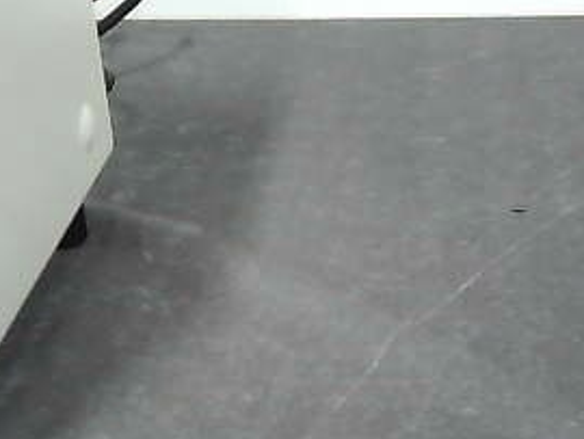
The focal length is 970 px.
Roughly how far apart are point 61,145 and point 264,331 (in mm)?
103

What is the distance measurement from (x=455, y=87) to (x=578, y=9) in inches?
6.59

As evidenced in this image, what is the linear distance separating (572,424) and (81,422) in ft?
0.527

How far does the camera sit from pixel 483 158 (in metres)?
0.494

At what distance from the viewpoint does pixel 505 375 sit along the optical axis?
336 millimetres

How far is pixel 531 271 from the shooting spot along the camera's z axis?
396mm

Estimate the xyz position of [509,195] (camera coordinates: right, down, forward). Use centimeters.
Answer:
(10.1, -1.1, 45.7)

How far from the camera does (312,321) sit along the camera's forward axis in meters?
0.370

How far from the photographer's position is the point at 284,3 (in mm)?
706

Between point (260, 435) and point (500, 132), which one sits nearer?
point (260, 435)

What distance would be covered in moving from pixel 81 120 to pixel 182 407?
0.436 feet

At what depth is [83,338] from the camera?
0.363 meters

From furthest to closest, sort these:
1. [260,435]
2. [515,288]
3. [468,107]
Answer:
[468,107]
[515,288]
[260,435]

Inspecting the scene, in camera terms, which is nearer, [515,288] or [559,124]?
[515,288]

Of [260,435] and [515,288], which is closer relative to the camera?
[260,435]

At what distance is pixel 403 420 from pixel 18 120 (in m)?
0.160

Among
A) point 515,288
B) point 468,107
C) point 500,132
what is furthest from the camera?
point 468,107

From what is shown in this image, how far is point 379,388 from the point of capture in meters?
0.331

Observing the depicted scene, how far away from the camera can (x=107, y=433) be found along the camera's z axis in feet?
1.028

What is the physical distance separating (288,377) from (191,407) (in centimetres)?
3.7

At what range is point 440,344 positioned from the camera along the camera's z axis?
13.89 inches

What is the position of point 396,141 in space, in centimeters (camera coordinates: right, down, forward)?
(5.5, -4.0, 51.6)

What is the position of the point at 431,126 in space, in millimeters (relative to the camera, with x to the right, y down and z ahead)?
(75, -49, 533)
